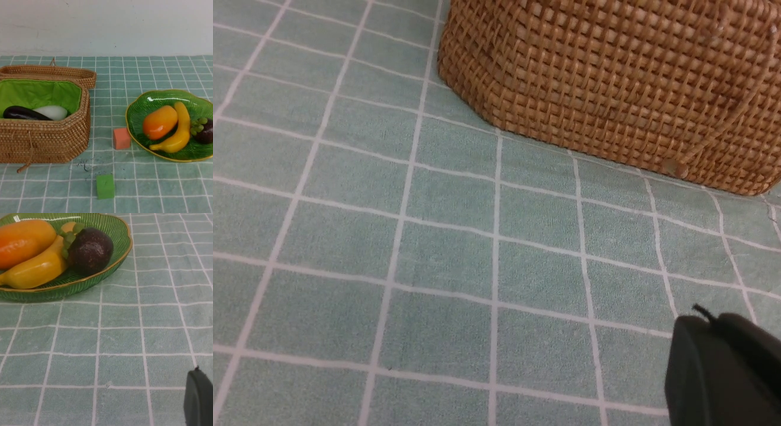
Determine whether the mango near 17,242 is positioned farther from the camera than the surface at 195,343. Yes
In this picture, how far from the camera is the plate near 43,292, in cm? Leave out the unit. 32.0
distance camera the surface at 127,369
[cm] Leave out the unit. 27.2
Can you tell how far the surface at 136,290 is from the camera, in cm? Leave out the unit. 36.7
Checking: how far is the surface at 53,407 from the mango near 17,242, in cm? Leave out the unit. 22.7
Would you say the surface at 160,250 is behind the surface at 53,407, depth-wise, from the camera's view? Yes
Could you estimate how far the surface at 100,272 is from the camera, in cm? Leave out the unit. 33.5
